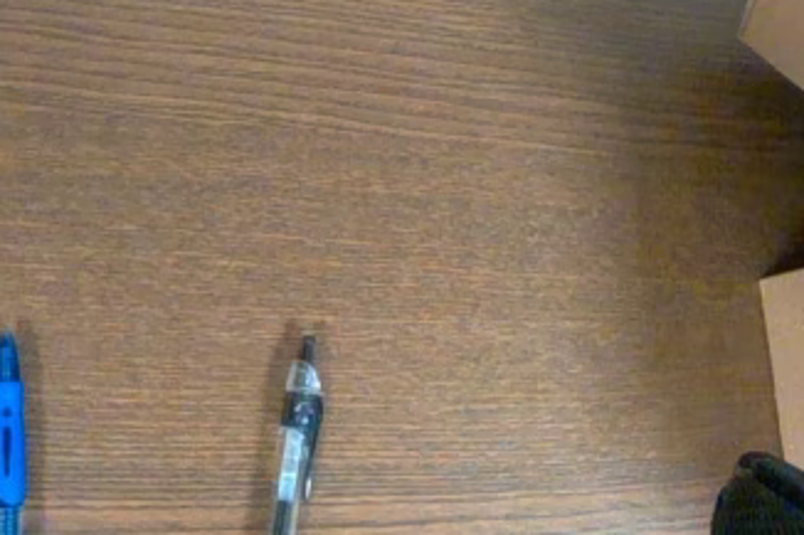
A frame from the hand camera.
(1) What's the sideways correction so the jaws line up with the blue pen at pixel 8,435?
Solution: Left 110 mm
(2) how far is the black pen at pixel 304,390 away from the gripper tips
Solution: 193 mm
(3) How far in the gripper's pointing direction does the blue pen at pixel 8,435 lie beyond the fingertips?
Solution: 135 mm
